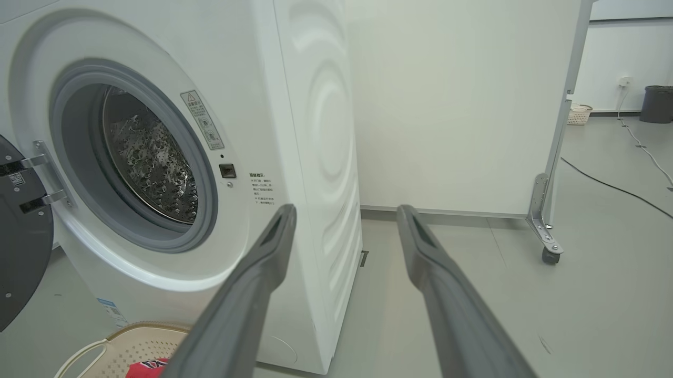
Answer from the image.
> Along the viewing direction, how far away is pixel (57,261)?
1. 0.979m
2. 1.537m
1
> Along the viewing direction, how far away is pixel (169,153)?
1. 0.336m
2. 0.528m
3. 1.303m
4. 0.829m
2
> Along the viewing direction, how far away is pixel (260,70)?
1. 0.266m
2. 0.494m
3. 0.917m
1
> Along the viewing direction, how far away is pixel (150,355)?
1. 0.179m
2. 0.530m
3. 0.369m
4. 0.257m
2
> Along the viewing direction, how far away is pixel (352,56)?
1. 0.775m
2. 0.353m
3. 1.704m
1
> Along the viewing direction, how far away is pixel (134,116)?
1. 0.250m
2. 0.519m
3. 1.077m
2
